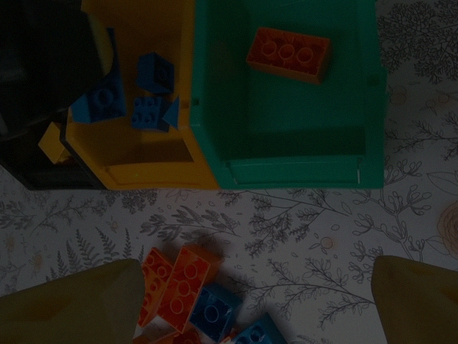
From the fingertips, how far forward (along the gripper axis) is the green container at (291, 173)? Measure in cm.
12.1
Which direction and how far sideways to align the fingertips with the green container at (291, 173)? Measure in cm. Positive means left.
-2.6
